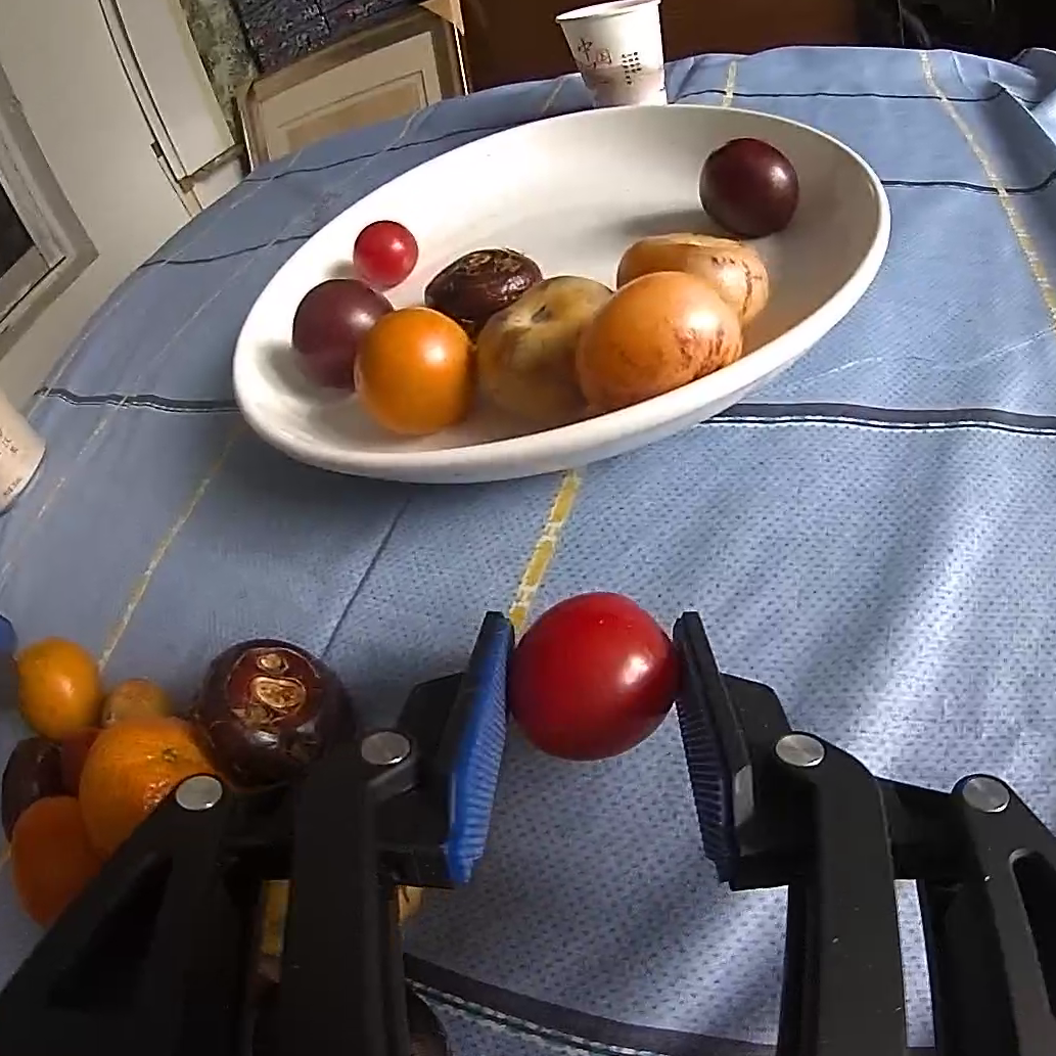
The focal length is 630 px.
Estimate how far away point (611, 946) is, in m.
0.097
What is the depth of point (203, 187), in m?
1.240
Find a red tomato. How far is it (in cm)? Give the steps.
Pixel: (593, 677)
Opposite edges: (535, 623), (647, 735)
Apparent span = sqrt((647 - 535)^2 + (735 - 623)^2) = 158 px
Physical span: about 2.9 cm
Depth = focal length * physical span / apparent span = 630 * 2.9 / 158 = 11.6 cm
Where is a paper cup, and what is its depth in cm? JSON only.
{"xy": [616, 40], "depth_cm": 34.6}
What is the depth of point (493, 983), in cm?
9.5
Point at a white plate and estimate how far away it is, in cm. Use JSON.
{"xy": [565, 192], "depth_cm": 29.8}
